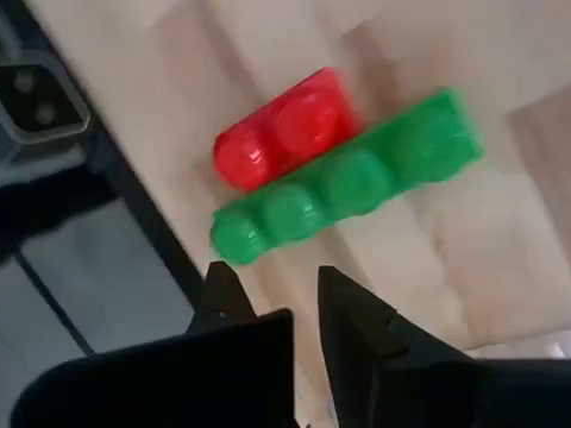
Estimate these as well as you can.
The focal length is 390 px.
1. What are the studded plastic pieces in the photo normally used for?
They are normally snapped together to build toy models and structures.
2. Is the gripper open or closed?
It is open.
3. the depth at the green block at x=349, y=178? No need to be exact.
Somewhere near 15 cm.
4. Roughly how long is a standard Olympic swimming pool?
50 metres
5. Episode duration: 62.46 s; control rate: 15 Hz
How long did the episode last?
The episode lasted 62.46 s.
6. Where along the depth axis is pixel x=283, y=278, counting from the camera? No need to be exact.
Pixel x=283, y=278 sits about 22 cm away.
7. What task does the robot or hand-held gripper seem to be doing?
It seems to be reaching for toy building blocks on a wooden surface.
